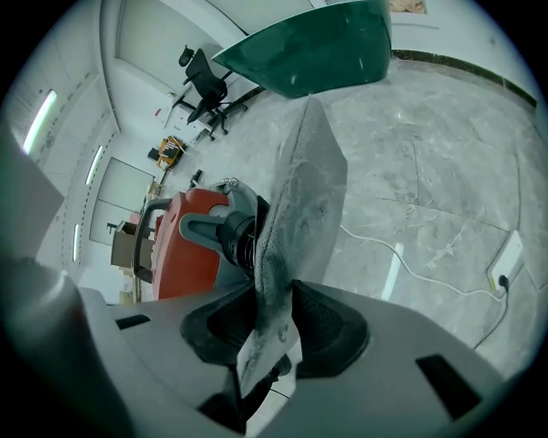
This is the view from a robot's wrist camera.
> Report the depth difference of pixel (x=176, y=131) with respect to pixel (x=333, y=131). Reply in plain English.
How much farther pixel (x=176, y=131) is than pixel (x=333, y=131) from the camera: 124.9 centimetres.
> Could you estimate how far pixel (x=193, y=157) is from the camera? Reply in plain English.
Pixel (x=193, y=157) appears at a camera distance of 198.8 centimetres.
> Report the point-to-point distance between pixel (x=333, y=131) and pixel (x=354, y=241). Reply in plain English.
The direct distance between pixel (x=333, y=131) and pixel (x=354, y=241) works out to 53.8 centimetres.
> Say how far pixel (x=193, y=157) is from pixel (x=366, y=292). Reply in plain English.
Going straight from pixel (x=193, y=157) to pixel (x=366, y=292) covers 275.8 centimetres.
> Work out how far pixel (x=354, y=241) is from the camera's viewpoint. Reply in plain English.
The depth at pixel (x=354, y=241) is 38.0 centimetres.
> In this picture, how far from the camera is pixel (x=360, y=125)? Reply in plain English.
Pixel (x=360, y=125) has a depth from the camera of 46.2 centimetres.
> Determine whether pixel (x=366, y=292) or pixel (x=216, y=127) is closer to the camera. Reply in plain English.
The nearer to the camera, of pixel (x=366, y=292) and pixel (x=216, y=127), is pixel (x=366, y=292).
